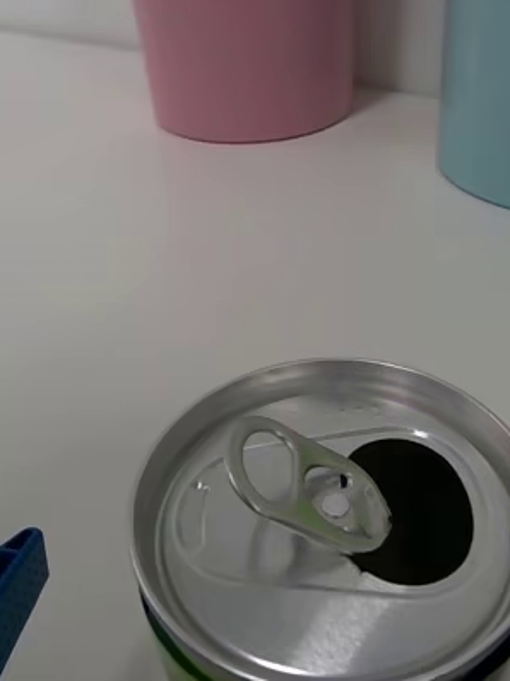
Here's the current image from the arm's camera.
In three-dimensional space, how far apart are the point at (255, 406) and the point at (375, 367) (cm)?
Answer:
1.9 cm
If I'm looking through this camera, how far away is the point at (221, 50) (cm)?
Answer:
42.1 cm
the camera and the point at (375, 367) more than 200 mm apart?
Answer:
no
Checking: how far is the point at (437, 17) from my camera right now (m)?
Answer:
0.467 m
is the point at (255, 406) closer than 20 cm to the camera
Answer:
yes
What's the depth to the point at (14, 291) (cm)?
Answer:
32.8 cm
